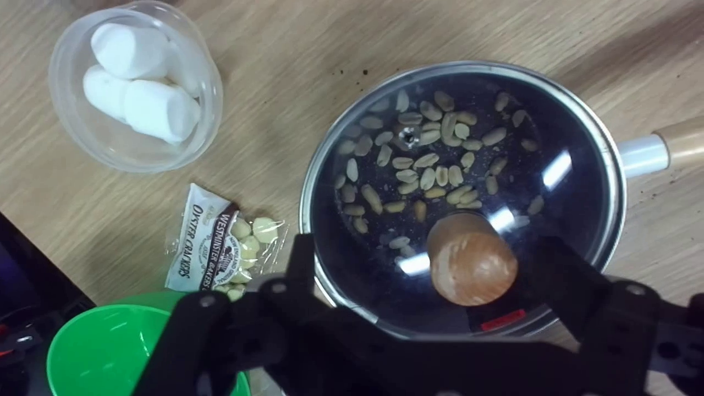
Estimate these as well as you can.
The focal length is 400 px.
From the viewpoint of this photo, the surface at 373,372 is 7.7 cm away.
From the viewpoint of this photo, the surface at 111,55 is 22.2 cm away.
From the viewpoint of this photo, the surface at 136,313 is 34.8 cm away.
